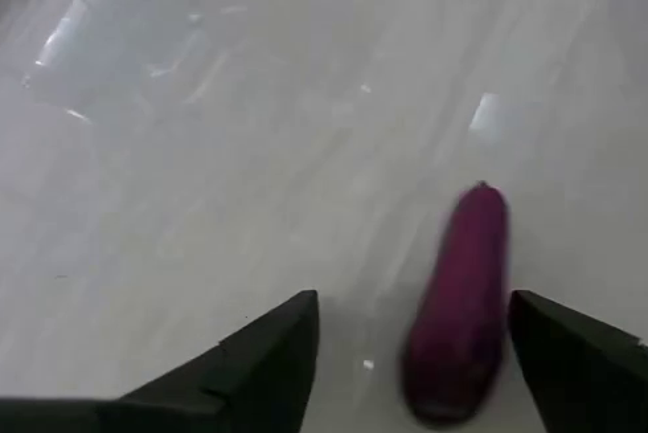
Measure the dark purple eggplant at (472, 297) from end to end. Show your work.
Real size ≈ 5.9 cm
Opposite edges: (426, 424), (506, 205)
Apparent size = sqrt((506 - 426)^2 + (424 - 205)^2) = 233 px
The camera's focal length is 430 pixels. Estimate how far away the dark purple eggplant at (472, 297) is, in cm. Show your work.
Distance = focal length * real size / apparent size = 430 * 5.9 / 233 = 10.9 cm
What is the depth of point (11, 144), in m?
0.13
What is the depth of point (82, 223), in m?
0.12
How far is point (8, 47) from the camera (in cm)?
13.8
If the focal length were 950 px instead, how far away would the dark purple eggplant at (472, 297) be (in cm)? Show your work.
Distance = focal length * real size / apparent size = 950 * 5.9 / 233 = 24.1 cm
